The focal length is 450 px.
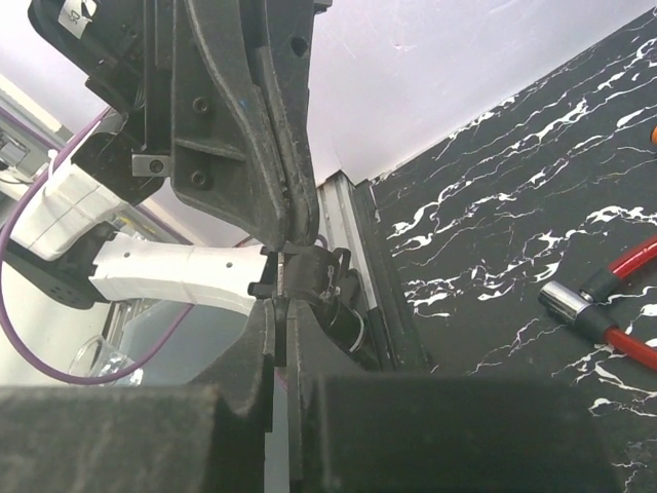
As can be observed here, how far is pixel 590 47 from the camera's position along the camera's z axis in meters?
0.580

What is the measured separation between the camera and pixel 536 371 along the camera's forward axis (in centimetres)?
38.0

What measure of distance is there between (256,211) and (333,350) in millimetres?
67

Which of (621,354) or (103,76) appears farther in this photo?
(621,354)

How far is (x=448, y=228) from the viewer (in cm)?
53.5

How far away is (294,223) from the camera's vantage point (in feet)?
0.457

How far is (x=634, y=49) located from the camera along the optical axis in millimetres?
536

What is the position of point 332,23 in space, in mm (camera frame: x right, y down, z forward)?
(4, -293, 588)

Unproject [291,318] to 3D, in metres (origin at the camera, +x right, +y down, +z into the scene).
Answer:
(-0.010, 0.019, 0.119)

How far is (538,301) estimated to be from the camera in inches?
16.38

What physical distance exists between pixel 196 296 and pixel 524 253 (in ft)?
1.082

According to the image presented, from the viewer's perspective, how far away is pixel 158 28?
167 millimetres

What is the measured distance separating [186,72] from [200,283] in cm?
29.0

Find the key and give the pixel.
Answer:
[280, 292]

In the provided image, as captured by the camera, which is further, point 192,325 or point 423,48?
point 192,325

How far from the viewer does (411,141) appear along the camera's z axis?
717mm

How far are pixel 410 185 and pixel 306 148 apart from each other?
49.2 centimetres

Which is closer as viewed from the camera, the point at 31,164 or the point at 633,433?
the point at 633,433
